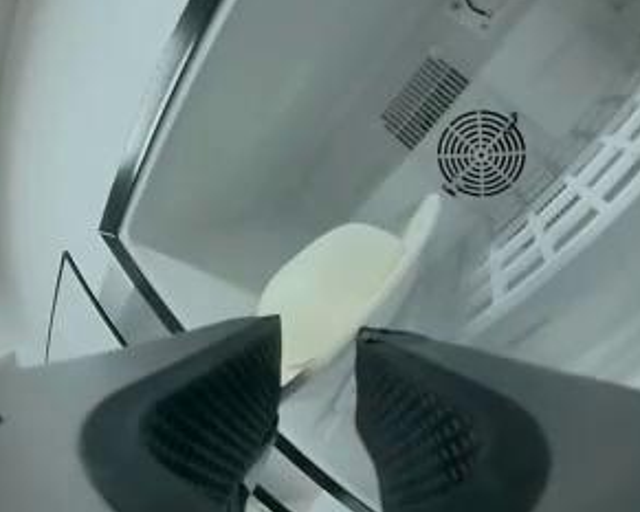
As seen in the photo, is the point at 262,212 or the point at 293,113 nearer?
the point at 293,113

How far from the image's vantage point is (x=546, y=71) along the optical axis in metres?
0.219

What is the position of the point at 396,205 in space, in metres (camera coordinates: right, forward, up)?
(0.078, 0.330, 0.049)

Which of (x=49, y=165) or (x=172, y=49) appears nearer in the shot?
(x=172, y=49)

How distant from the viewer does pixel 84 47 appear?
847 millimetres

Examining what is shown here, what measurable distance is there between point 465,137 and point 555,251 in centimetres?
16.6

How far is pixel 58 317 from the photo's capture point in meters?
1.286

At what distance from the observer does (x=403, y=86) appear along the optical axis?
0.278m

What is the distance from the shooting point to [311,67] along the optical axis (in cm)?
20.2

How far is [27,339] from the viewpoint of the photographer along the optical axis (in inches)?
92.78

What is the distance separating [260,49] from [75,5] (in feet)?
4.327

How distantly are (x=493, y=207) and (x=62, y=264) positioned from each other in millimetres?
1353

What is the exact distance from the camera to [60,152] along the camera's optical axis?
3.662 feet

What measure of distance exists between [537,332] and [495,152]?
7.94 inches

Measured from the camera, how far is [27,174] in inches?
54.01

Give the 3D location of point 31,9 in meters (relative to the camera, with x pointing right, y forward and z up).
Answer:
(-1.388, 0.964, 1.047)

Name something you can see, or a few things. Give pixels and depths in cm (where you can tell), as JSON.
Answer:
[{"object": "round fan", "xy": [482, 152], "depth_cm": 27.0}, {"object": "plate", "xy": [337, 284]}]
